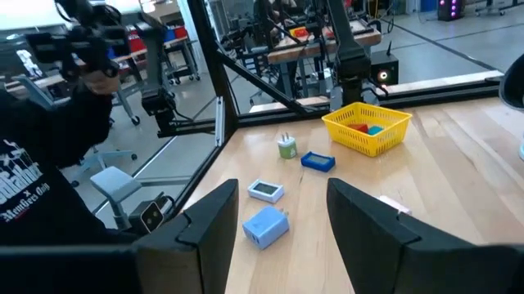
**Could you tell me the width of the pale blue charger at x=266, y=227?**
In reality, the pale blue charger at x=266, y=227 is 6 centimeters wide.

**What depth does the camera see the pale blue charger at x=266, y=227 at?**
From the lens, the pale blue charger at x=266, y=227 is about 39 centimeters away.

